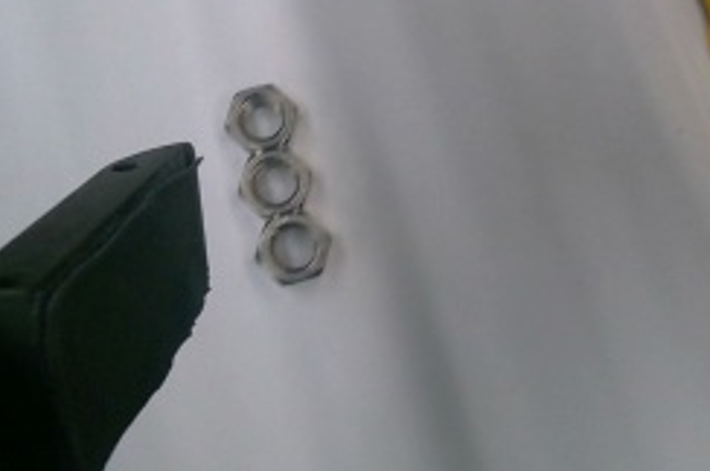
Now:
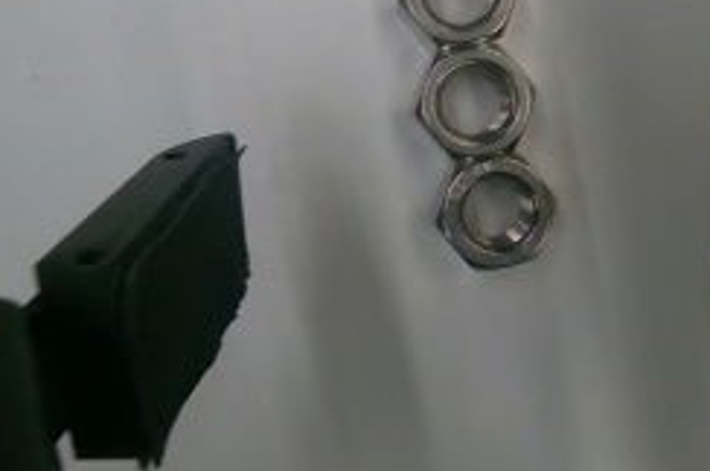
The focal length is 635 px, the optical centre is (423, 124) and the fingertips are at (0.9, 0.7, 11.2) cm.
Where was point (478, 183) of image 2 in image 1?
[281, 231]
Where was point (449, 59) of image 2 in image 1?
[257, 159]
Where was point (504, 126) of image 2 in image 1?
[294, 195]
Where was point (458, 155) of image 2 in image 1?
[268, 215]
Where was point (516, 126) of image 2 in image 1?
[300, 195]
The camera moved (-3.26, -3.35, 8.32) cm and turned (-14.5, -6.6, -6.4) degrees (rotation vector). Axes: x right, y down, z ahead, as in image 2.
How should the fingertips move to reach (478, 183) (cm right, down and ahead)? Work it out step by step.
Match in image 1: (281, 231)
Lens distortion: small
Corrected for the turn = (281, 231) rotated by (14.5, 6.6, 6.4) degrees = (355, 57)
Parallax in y = 57 - 183 = -126 px
Pixels from centre = 57 - 124 = -67 px
Depth = (focal length * move down - pixels from centre * move ahead) / parallax = (635 * (-3.35) - (-67) * 8.32) / (-126) = (-2127.25 - (-557.44)) / (-126) = -1569.81 / (-126) = 12.5 cm
Right of the camera = (x - centre x) * depth / focal length = (478 - 423) * 12.5 / 635 = 1.1 cm
Down from the camera = (y - centre y) * depth / focal length = (183 - 124) * 12.5 / 635 = 1.2 cm
From the fingertips = (right, down, depth) - fingertips = (1.1, 1.2, 12.5) - (0.9, 0.7, 11.2) = (0.2, 0.5, 1.3) cm
If I closed now, would that point be between the fingertips? maybe
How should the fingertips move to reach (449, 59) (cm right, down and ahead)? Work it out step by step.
Match in image 1: (257, 159)
Lens distortion: small
Corrected for the turn = (257, 159) rotated by (14.5, 6.6, 6.4) degrees = (337, -17)
Parallax in x = 337 - 449 = -112 px
Pixels from centre = 337 - 423 = -86 px
Depth = (focal length * move right - pixels from centre * move ahead) / parallax = (635 * (-3.26) - (-86) * 8.32) / (-112) = (-2070.1 - (-715.52)) / (-112) = -1354.58 / (-112) = 12.1 cm
Right of the camera = (x - centre x) * depth / focal length = (449 - 423) * 12.1 / 635 = 0.5 cm
Down from the camera = (y - centre y) * depth / focal length = (59 - 124) * 12.1 / 635 = -1.2 cm
From the fingertips = (right, down, depth) - fingertips = (0.5, -1.2, 12.1) - (0.9, 0.7, 11.2) = (-0.4, -1.9, 0.9) cm
If I closed now, would that point be between the fingertips? maybe
